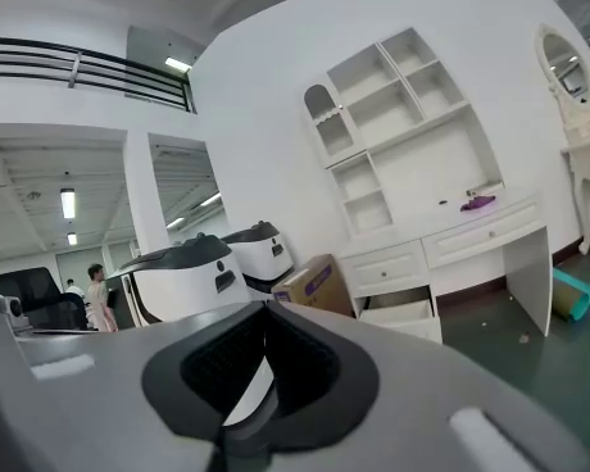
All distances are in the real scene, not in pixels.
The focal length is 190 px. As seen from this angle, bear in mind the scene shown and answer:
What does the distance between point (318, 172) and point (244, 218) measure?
3.047 ft

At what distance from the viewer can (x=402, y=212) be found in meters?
1.303

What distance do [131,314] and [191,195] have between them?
14.408 ft

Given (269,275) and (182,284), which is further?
(269,275)

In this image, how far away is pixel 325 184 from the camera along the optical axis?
1.490 meters

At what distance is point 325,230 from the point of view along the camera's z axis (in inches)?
61.90

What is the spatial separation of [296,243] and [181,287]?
1.134 meters

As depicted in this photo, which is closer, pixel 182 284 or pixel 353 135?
pixel 182 284

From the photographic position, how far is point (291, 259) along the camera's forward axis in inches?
70.00

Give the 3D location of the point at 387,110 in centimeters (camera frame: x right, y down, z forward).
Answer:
(69.8, -87.0, 117.1)

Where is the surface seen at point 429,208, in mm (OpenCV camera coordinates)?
(924, -163, 1210)

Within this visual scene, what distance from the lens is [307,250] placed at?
66.37 inches

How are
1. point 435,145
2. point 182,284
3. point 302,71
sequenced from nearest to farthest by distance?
point 182,284 → point 435,145 → point 302,71

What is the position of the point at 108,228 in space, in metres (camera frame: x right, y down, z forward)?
(-4.872, -0.015, 3.778)

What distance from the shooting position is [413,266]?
2.678 feet

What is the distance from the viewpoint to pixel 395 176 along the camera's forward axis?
1271 mm

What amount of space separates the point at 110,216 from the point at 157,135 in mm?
3329

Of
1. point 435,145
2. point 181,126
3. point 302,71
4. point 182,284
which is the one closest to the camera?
point 182,284

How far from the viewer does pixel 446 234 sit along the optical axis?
0.724 meters

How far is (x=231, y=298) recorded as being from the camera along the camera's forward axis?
0.890 m

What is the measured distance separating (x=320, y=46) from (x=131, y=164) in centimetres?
198.4

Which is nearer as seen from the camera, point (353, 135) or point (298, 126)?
point (353, 135)

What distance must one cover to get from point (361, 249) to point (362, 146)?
2.077 feet
